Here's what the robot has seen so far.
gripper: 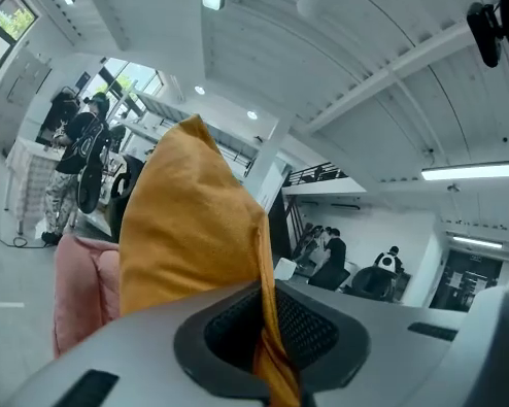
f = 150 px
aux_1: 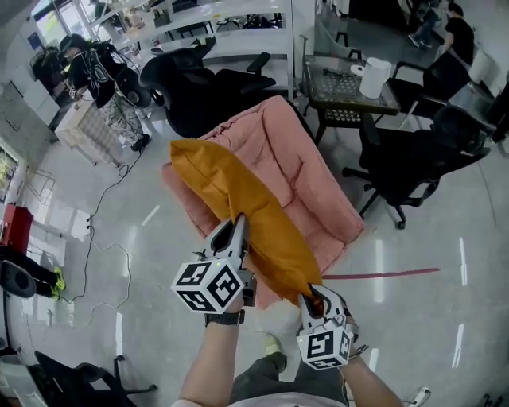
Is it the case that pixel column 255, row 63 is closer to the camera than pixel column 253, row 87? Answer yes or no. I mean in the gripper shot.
yes
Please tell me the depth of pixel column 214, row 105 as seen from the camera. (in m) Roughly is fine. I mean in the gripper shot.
6.0 m
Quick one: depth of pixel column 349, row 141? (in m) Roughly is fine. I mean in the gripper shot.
2.2 m
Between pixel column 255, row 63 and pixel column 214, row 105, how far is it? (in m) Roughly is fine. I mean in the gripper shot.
5.2 m
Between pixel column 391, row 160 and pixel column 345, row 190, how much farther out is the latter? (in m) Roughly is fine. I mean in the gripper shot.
1.6 m
